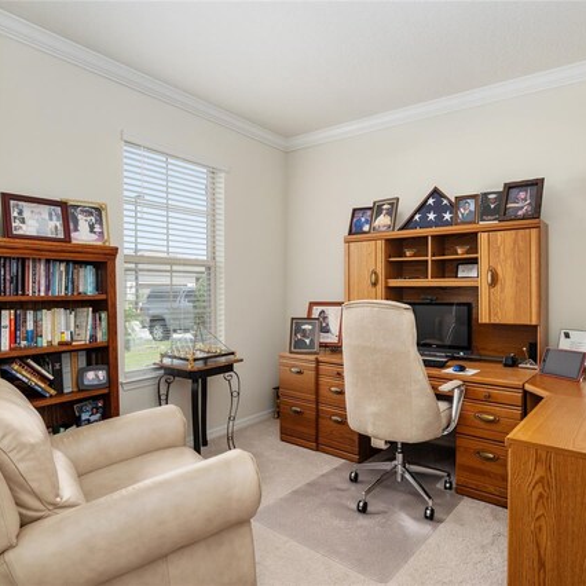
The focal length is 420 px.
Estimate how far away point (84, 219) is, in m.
2.703
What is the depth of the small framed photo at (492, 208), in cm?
297.5
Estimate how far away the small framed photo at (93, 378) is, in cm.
248.5
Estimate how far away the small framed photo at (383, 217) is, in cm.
354.9
